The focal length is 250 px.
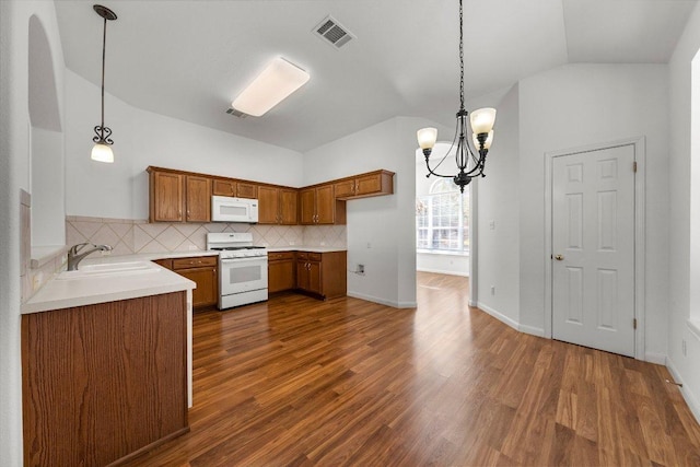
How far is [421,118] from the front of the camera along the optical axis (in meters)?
4.08

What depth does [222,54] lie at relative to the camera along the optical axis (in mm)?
2564

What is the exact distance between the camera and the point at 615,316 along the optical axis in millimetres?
2484

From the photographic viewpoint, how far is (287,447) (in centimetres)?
141

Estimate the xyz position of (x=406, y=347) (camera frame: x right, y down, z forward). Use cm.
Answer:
(59, 118, 262)

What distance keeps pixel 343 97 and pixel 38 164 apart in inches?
129

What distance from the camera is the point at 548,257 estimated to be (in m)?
2.82

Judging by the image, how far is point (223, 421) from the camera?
1600mm

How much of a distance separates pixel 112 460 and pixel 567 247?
3.94 meters

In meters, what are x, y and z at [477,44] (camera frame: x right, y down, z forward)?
(1.22, -1.81, 2.41)

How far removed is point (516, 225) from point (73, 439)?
13.0 ft

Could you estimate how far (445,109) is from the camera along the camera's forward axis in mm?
3732

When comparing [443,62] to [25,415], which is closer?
[25,415]

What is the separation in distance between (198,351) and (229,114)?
3319 mm

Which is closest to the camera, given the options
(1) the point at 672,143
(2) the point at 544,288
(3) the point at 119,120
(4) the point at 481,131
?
(4) the point at 481,131

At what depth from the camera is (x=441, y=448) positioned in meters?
1.40

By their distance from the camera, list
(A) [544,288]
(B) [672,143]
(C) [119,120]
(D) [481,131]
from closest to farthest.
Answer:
(D) [481,131] → (B) [672,143] → (A) [544,288] → (C) [119,120]

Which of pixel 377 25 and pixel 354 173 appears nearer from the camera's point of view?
pixel 377 25

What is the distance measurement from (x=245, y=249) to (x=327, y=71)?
286cm

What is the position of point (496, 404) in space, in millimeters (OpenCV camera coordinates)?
(1018, 1190, 1760)

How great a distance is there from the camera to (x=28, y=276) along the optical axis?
44.6 inches

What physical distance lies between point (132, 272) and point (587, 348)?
4244 mm

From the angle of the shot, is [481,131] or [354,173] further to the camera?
[354,173]
